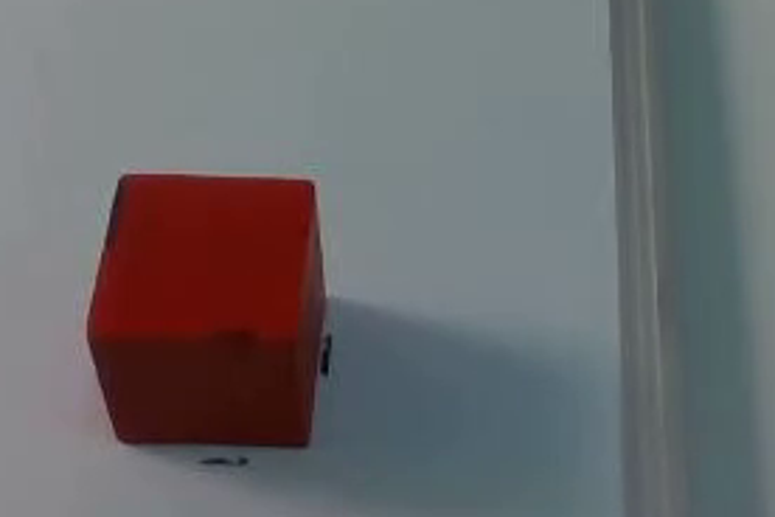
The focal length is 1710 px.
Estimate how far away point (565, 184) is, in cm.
48.9
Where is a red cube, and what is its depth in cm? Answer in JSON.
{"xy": [212, 293], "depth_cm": 39.8}
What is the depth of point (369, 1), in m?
0.540
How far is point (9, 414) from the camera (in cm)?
44.2
